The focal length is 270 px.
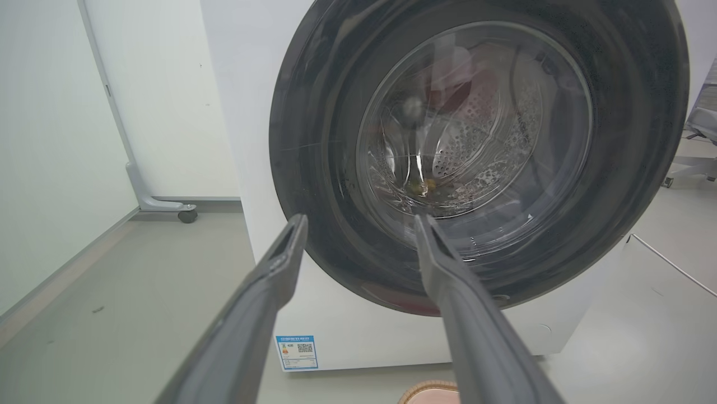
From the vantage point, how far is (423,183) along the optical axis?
1.344ft

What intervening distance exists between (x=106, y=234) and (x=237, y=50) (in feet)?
3.080

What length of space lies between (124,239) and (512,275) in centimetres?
111.1

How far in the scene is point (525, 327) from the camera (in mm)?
547

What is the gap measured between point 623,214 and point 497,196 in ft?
0.547

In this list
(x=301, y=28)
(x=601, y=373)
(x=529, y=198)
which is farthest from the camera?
(x=601, y=373)

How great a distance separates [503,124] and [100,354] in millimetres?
879

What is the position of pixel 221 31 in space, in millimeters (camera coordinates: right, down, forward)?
(-149, -198, 284)

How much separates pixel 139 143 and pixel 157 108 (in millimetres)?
151

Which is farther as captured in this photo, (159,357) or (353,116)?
(159,357)

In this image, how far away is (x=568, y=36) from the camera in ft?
0.954

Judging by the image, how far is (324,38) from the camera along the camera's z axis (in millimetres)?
266

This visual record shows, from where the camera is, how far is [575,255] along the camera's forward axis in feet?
1.310

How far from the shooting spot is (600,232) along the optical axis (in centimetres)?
38.2

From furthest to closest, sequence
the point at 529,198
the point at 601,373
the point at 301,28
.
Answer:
the point at 601,373
the point at 529,198
the point at 301,28

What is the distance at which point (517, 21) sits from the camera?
0.946 feet

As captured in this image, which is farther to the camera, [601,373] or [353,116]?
[601,373]

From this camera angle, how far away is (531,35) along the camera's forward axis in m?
0.301

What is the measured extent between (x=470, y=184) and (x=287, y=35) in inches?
12.46

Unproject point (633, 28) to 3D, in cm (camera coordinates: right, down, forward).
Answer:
(28.4, -19.5, 26.4)

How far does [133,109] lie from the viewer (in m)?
0.828

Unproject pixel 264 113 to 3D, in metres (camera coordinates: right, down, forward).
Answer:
(-0.116, -0.124, 0.328)

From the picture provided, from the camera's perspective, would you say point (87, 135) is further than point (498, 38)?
Yes
